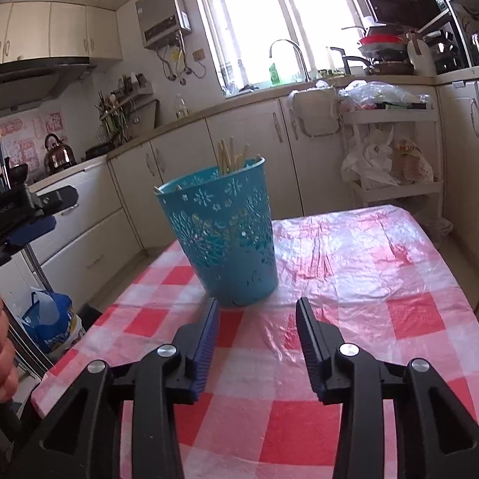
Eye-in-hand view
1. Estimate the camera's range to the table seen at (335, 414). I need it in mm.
143 mm
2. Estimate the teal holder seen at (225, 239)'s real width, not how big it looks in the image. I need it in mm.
105 mm
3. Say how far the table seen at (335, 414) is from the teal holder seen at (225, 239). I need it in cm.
19 cm
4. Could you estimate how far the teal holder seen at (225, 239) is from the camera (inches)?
10 in
